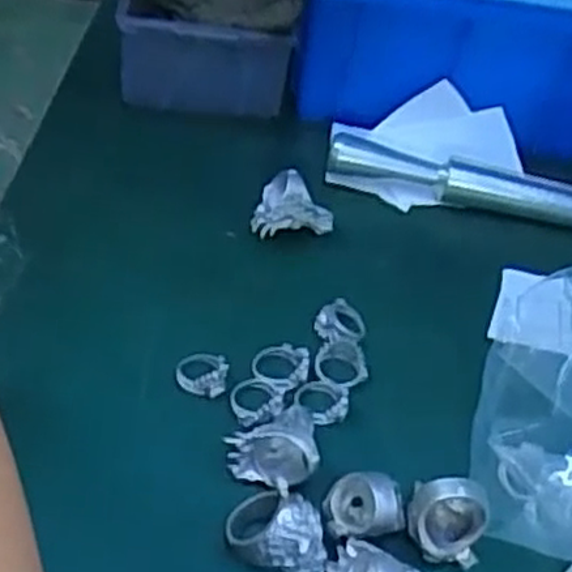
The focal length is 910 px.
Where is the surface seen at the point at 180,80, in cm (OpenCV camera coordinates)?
(-5.9, -11.3, 51.3)

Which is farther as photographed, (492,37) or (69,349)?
(492,37)

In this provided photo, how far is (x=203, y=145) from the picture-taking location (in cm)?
51.3

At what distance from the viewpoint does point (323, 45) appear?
49.4 cm

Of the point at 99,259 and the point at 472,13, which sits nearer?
the point at 99,259

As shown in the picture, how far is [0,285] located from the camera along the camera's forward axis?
403 millimetres

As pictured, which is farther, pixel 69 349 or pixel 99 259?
pixel 99 259

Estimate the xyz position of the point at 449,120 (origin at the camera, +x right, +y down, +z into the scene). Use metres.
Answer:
(0.086, -0.086, 0.503)

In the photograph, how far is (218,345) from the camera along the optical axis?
38.6 cm

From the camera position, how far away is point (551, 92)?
493 millimetres

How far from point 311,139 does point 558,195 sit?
0.13 meters

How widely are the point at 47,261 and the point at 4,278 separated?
2.3 cm

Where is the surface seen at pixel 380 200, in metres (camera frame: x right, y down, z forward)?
(0.048, -0.043, 0.484)

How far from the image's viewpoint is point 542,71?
0.49 meters

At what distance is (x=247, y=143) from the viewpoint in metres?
0.51

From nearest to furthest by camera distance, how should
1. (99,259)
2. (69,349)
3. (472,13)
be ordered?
1. (69,349)
2. (99,259)
3. (472,13)

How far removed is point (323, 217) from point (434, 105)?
10.4 cm

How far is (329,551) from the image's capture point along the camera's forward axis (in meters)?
0.32

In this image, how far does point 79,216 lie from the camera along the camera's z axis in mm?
449

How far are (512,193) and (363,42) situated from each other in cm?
10.9

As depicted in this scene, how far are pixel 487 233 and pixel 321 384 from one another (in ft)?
0.49

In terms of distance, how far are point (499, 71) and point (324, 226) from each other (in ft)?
0.42

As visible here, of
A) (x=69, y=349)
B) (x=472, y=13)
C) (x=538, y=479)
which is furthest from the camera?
(x=472, y=13)
